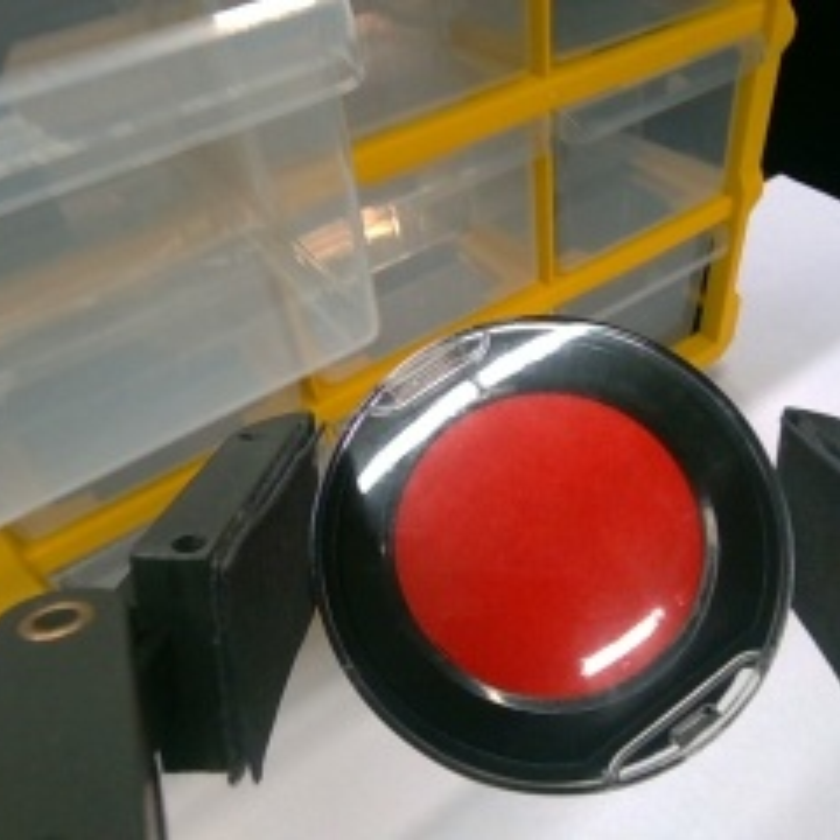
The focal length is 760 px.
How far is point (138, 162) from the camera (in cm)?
11.7
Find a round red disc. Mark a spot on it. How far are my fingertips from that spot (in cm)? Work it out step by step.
Where the fingertips would meet: at (536, 463), depth ≈ 11.2 cm
Round red disc: at (554, 540), depth ≈ 7.9 cm
Forward = object depth − fingertip depth = 7.9 − 11.2 = -3.3 cm
Right of the fingertips ≈ -0.1 cm
Down from the fingertips ≈ 0.6 cm
Straight-line distance = √(forward² + right² + down²) = √((-3.3)² + (-0.1)² + 0.6²) = 3.4 cm
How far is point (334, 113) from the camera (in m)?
0.144
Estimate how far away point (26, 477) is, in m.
0.157
